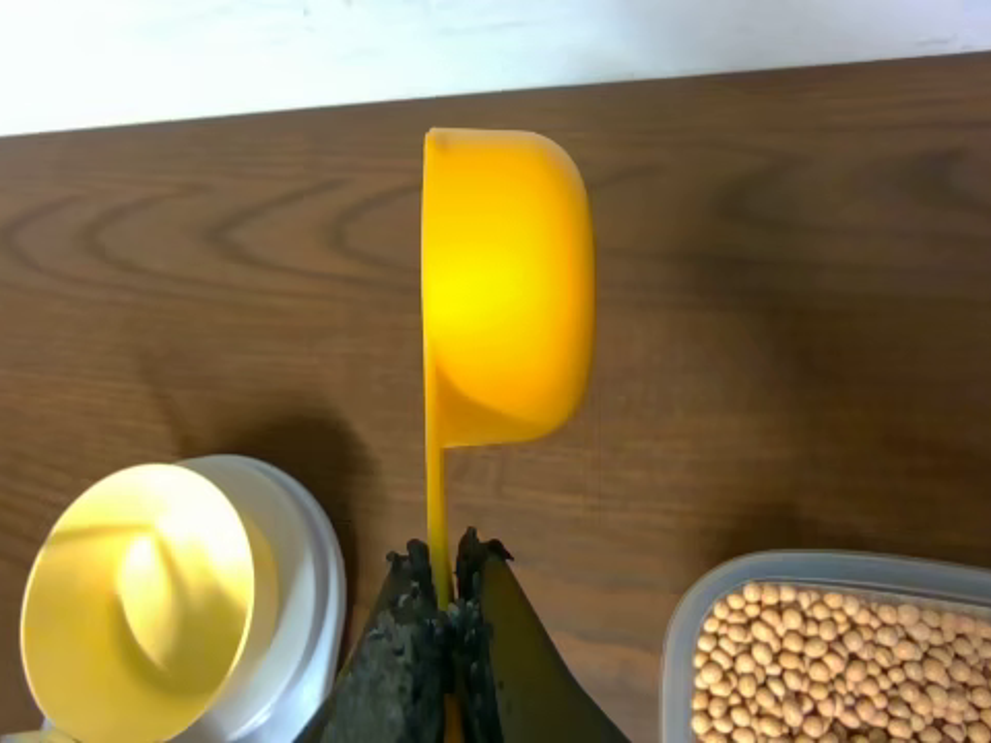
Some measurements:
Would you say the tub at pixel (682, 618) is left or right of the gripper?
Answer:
The answer is right.
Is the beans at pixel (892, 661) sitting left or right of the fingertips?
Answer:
Pretty sure it's right.
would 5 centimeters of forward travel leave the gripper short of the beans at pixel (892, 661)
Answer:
Yes
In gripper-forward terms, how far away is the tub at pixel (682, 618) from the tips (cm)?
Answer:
About 11.3 centimeters along the axis.
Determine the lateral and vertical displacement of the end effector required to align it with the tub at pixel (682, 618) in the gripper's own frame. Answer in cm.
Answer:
You'd move 9.2 centimeters to the right and 11.4 centimeters down.
